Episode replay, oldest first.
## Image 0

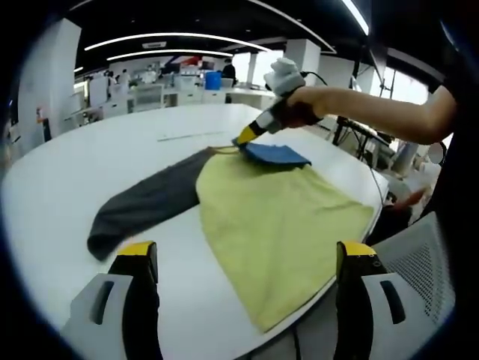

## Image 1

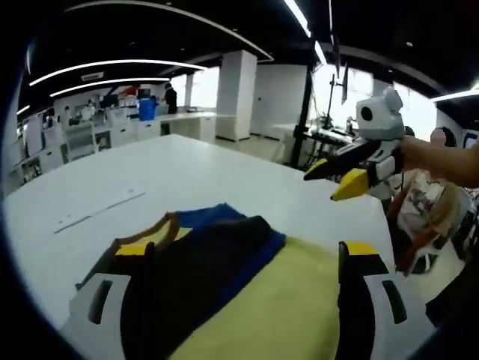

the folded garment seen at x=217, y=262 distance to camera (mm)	195
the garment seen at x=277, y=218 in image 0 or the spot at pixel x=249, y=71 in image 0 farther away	spot at pixel x=249, y=71 in image 0
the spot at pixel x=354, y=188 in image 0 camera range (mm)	394
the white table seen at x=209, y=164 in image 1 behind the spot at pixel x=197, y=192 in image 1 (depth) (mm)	165
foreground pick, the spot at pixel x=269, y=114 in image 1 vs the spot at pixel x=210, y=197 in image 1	spot at pixel x=210, y=197 in image 1
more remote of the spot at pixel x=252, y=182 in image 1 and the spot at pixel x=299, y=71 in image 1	spot at pixel x=299, y=71 in image 1
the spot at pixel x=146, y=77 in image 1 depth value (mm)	4548
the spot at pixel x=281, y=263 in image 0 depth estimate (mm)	199
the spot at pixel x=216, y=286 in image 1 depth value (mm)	161
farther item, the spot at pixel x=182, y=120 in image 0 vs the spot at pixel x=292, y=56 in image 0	spot at pixel x=292, y=56 in image 0
